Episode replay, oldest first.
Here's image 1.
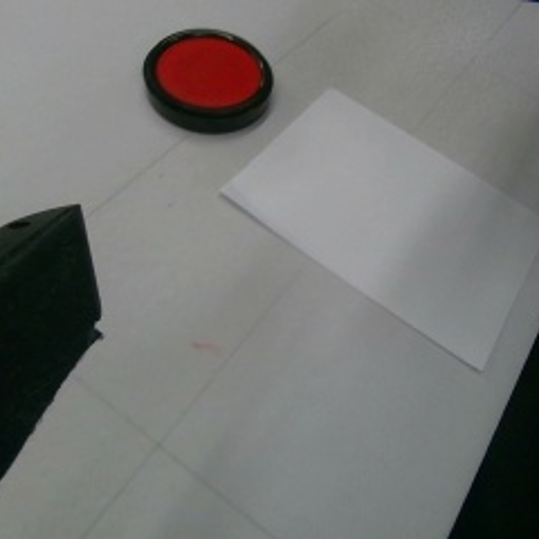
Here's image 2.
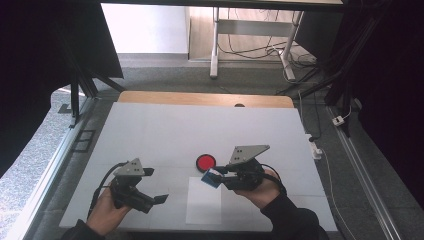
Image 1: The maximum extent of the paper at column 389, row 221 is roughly 149 mm.
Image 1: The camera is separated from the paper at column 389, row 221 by 250 mm.
